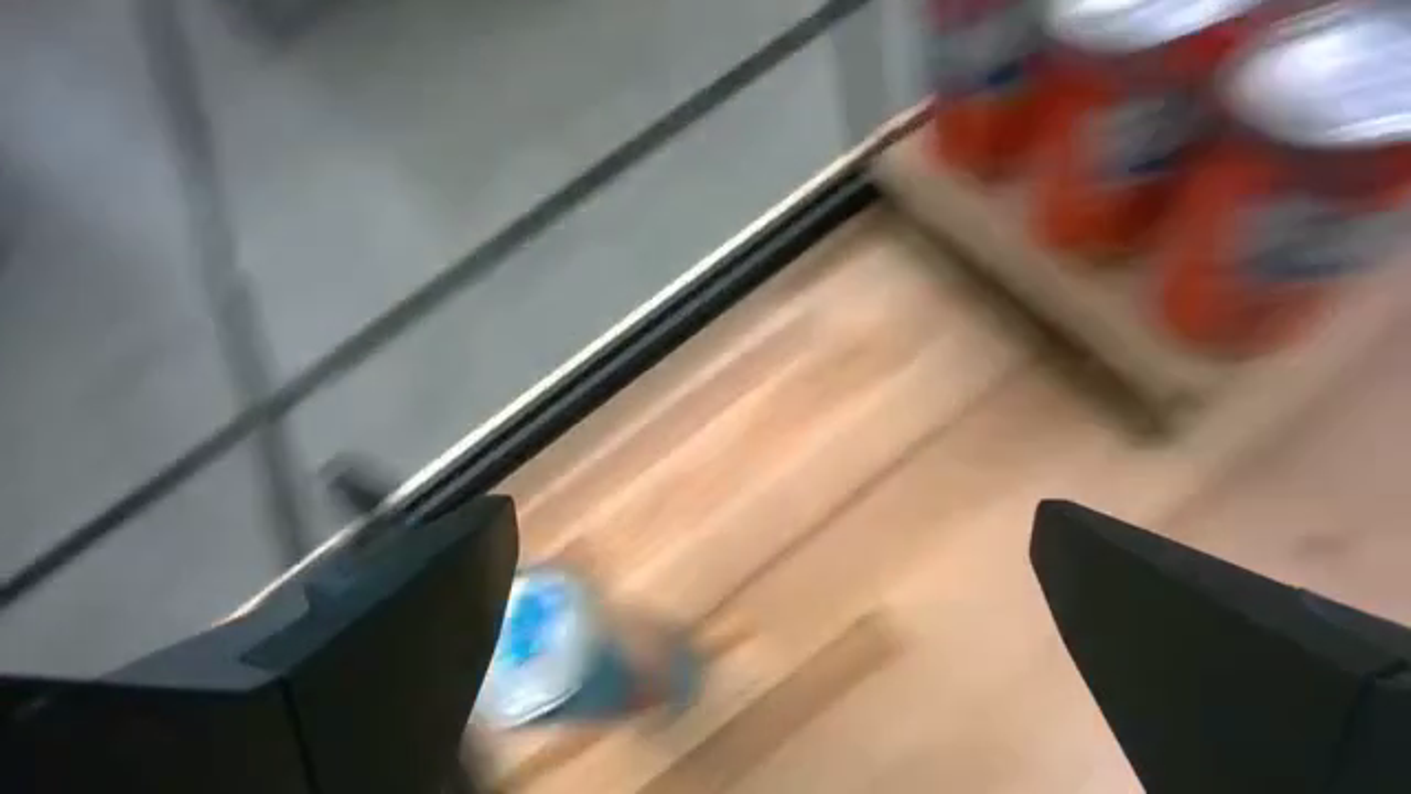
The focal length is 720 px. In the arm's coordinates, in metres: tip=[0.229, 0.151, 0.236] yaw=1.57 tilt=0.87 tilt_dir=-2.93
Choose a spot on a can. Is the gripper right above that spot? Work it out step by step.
Can: at (1286, 217)
Where the gripper would land: (869, 700)
Error right in the image ≈ 0.146 m
Error up in the image ≈ 0.117 m
Image right, in the arm's axes = (cos(yaw), sin(yaw)) = (cos(1.57), sin(1.57)) = (0.001, 1.000)
Image up, in the arm's axes = (-sin(yaw), cos(yaw)) = (-1.000, 0.001)
Move = error right × image right + error up × image up = 0.146 × (0.001, 1.000) + 0.117 × (-1.000, 0.001) = (-0.117, 0.146) m
Target = tip + move = (0.229, 0.151) + (-0.117, 0.146) = (0.112, 0.297) m
Distance to move = √((-0.117)² + 0.146²) = 0.187 m
Lined up (within 0.02 m)? 0.187 ≥ 0.02, so no
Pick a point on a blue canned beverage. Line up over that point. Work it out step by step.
Blue canned beverage: at (589, 664)
Where the gripper would land: (869, 700)
Error right in the image ≈ -0.082 m
Error up in the image ≈ 0.000 m
Image right, in the arm's axes = (cos(yaw), sin(yaw)) = (cos(1.57), sin(1.57)) = (0.001, 1.000)
Image up, in the arm's axes = (-sin(yaw), cos(yaw)) = (-1.000, 0.001)
Move = error right × image right + error up × image up = -0.082 × (0.001, 1.000) + 0.000 × (-1.000, 0.001) = (0.000, -0.082) m
Target = tip + move = (0.229, 0.151) + (0.000, -0.082) = (0.229, 0.069) m
Distance to move = √(0.000² + (-0.082)²) = 0.082 m
Already lined up (within 0.02 m)? 0.082 ≥ 0.02, so no
